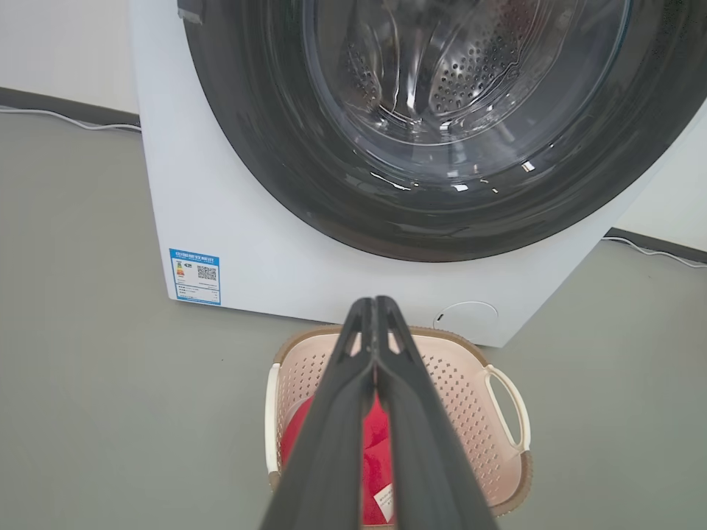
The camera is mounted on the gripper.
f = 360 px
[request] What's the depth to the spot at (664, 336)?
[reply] 79.8 centimetres
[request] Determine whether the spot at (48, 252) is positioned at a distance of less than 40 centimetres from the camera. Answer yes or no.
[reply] No
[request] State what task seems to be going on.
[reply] Picking up laundry to load a washing machine
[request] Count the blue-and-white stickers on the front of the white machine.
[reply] One sticker
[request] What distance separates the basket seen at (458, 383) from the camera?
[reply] 51.3 centimetres
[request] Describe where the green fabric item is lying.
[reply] The fabric item is red, not green, and it lies inside the pink basket.
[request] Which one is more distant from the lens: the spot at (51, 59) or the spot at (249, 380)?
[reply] The spot at (51, 59)
